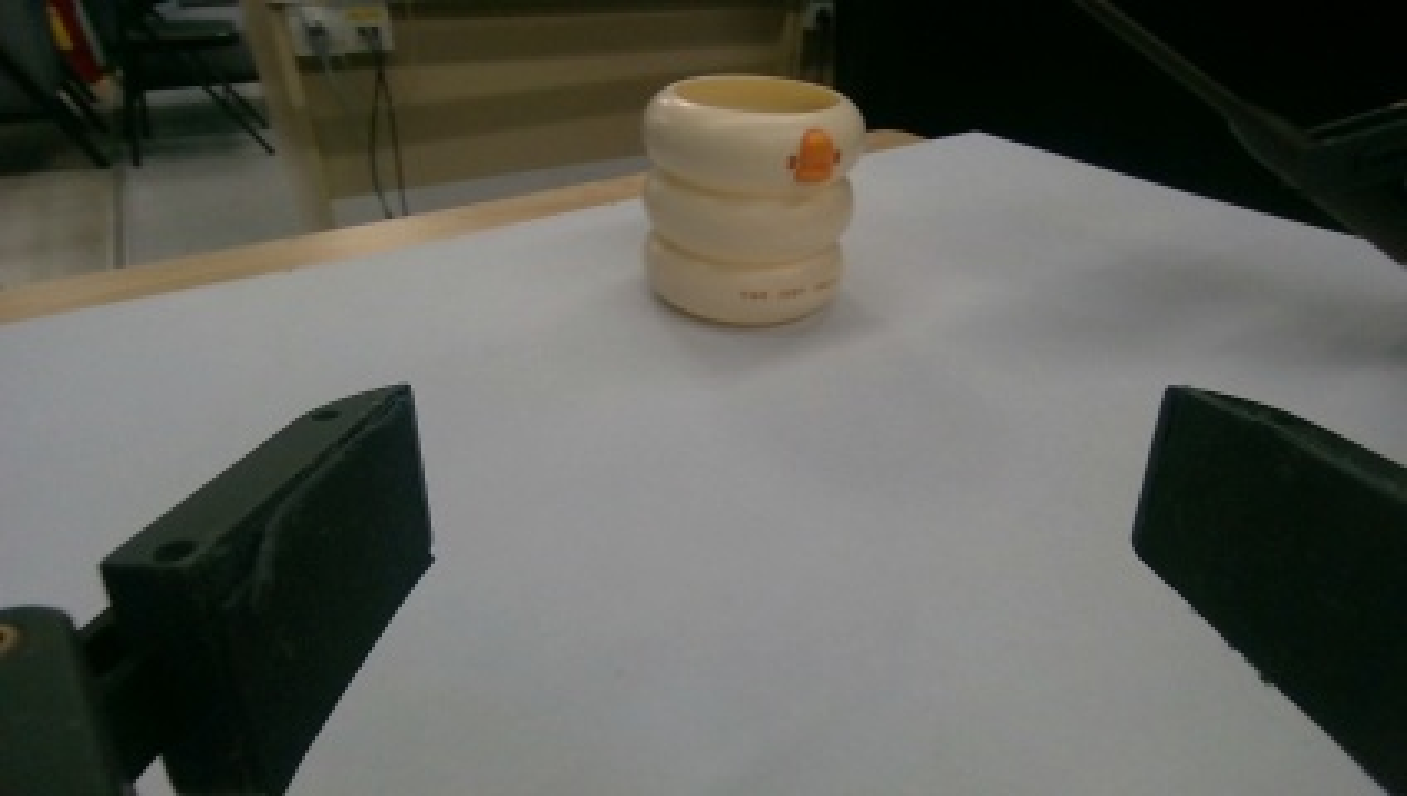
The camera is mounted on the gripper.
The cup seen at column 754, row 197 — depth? approximately 31.5 centimetres
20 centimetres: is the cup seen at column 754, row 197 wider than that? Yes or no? no
